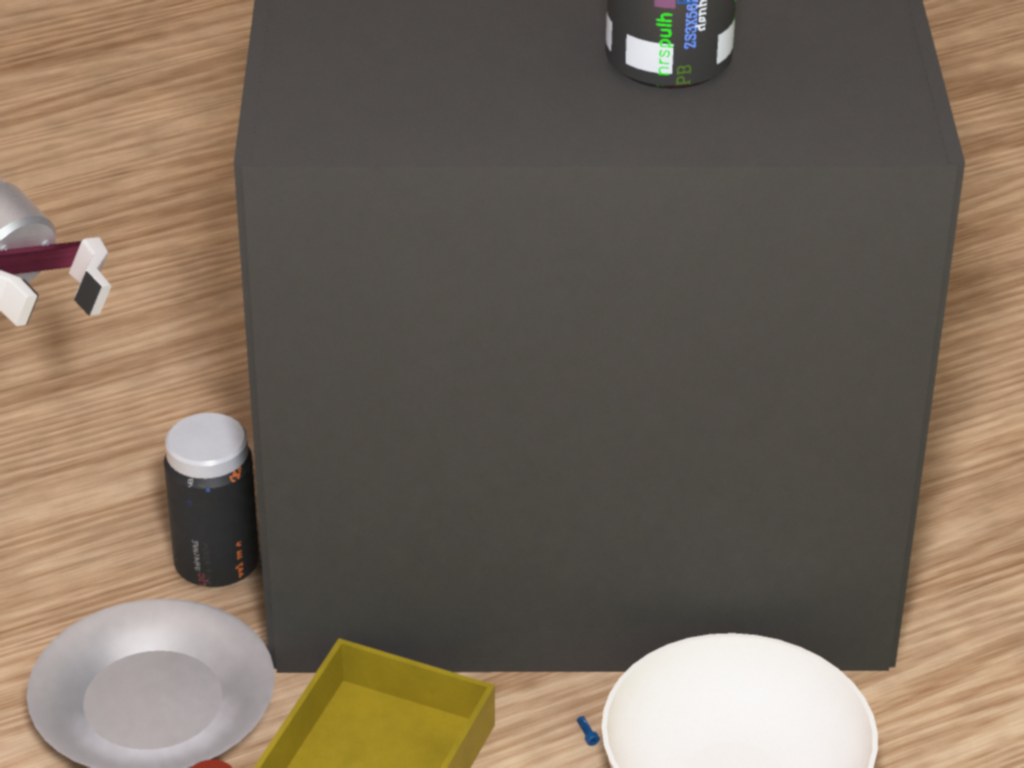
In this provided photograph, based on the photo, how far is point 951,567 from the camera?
1.85 m

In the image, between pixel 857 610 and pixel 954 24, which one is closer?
pixel 857 610

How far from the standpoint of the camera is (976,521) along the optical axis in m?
1.89

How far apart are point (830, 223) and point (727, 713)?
1.197 feet

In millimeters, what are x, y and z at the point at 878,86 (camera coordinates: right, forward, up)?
(221, 1580, 179)

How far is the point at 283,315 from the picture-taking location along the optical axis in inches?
62.00

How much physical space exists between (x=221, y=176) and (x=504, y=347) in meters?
0.69

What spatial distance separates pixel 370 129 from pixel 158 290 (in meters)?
0.60

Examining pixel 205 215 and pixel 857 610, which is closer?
pixel 857 610

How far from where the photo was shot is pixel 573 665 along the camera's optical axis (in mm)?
1762

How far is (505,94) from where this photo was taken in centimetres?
157.0

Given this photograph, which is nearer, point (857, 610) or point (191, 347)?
point (857, 610)

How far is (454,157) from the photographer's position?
1517mm

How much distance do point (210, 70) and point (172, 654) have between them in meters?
0.75

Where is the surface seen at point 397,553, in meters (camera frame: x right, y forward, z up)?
(-0.074, 1.697, -0.110)

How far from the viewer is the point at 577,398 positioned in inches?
63.68

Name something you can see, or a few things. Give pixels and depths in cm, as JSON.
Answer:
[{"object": "bolt", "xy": [588, 732], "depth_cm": 171.2}]

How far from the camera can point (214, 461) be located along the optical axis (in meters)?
1.75
